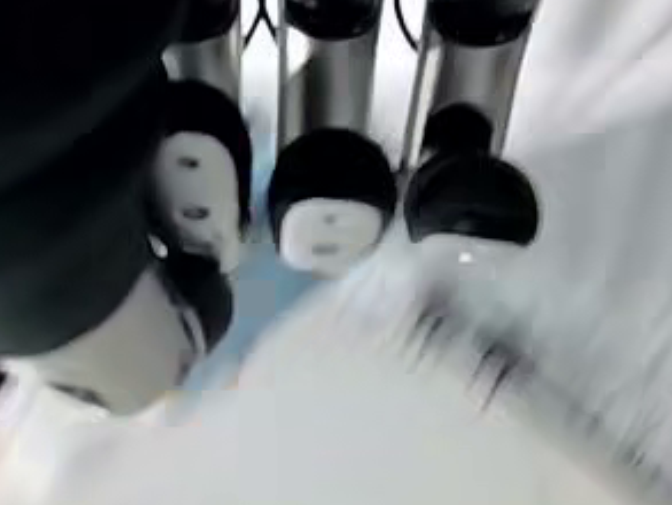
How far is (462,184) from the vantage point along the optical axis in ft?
0.40

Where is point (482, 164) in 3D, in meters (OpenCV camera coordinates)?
(0.024, -0.015, 0.122)

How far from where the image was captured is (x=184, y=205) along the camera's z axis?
10.8 centimetres

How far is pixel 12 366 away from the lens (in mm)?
85

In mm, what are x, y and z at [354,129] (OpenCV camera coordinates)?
(3, -22, 126)

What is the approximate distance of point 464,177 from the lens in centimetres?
12.1

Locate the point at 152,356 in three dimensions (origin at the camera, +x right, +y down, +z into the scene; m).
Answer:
(-0.026, 0.015, 0.094)

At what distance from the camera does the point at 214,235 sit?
113mm

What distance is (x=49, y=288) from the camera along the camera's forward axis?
0.07m

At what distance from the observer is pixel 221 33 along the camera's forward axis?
0.375 feet

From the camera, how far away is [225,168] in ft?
0.35

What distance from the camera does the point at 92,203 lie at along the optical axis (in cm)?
6.9
